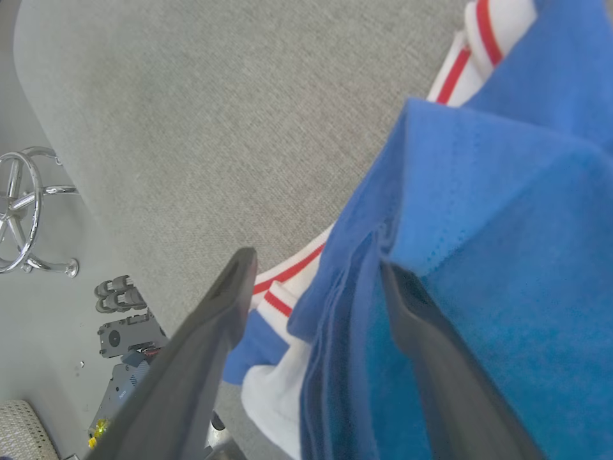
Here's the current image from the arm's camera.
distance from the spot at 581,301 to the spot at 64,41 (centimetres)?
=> 32.8 cm
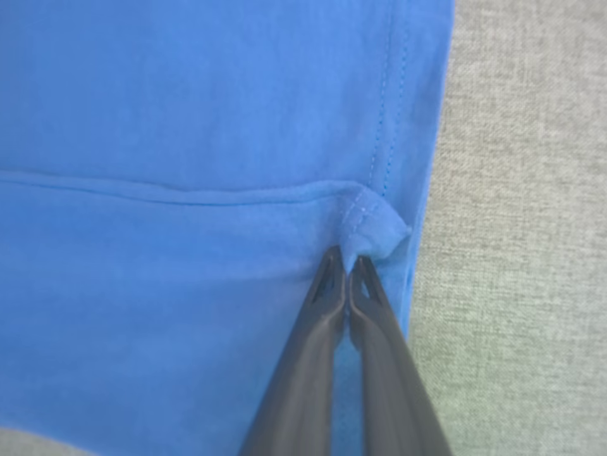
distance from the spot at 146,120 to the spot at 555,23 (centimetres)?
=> 12.5 cm
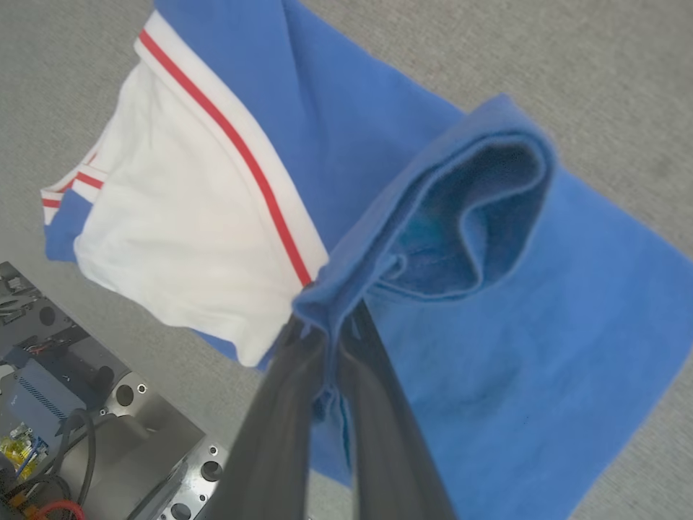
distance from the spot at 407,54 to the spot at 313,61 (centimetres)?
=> 4.2 cm
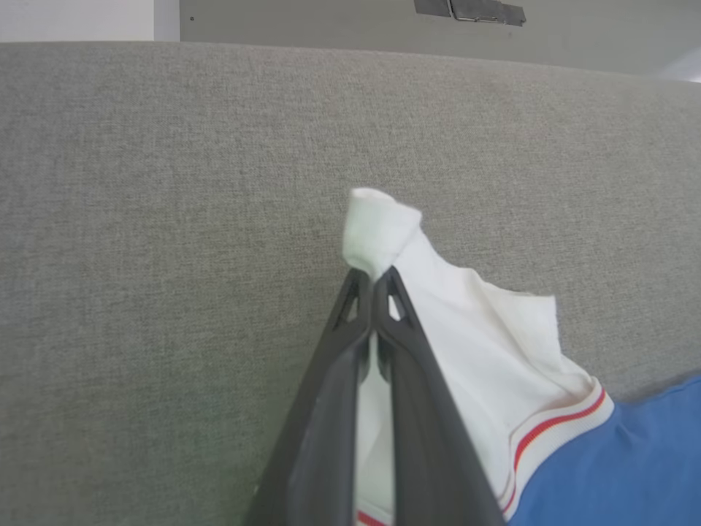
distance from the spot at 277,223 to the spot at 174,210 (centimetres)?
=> 3.9 cm
